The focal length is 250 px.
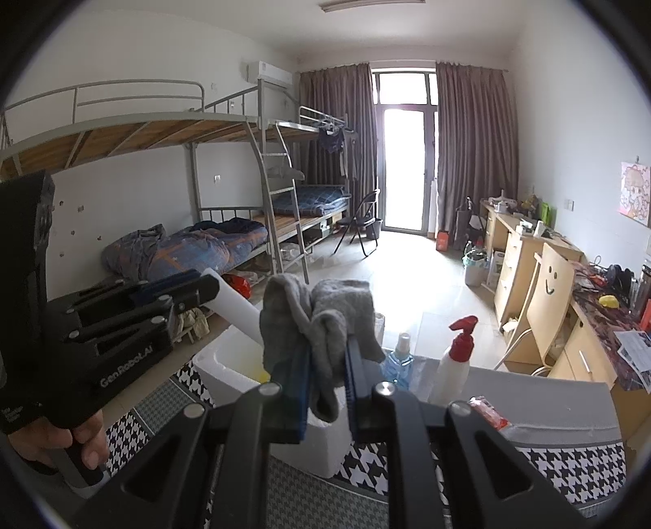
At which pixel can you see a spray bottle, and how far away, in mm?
[458,357], 231 mm

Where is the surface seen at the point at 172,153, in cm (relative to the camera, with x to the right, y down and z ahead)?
(-145.9, -118.0, 182.3)

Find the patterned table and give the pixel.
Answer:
[570, 459]

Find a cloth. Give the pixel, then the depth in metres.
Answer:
(321,325), 0.104 metres

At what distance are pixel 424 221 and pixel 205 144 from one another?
3045 mm

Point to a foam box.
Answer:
(228,366)

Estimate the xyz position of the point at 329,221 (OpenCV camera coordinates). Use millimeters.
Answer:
(50, -728, 3200)

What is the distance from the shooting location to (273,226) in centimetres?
174.5

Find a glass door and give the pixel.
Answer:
[407,162]

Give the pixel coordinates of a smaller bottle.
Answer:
(400, 360)

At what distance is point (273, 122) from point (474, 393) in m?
2.117

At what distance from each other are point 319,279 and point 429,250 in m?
1.562

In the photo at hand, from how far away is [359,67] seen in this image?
104.16 inches

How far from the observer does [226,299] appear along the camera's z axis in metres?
0.172

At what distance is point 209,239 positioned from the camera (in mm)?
1377

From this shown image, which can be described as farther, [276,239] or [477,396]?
[276,239]

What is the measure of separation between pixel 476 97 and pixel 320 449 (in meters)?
3.821

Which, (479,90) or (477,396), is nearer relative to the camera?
(477,396)

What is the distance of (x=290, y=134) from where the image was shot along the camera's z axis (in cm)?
245.2

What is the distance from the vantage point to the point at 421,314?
179.3 centimetres

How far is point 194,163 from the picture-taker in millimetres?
2064

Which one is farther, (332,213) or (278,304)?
(332,213)

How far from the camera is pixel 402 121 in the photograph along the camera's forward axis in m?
2.956
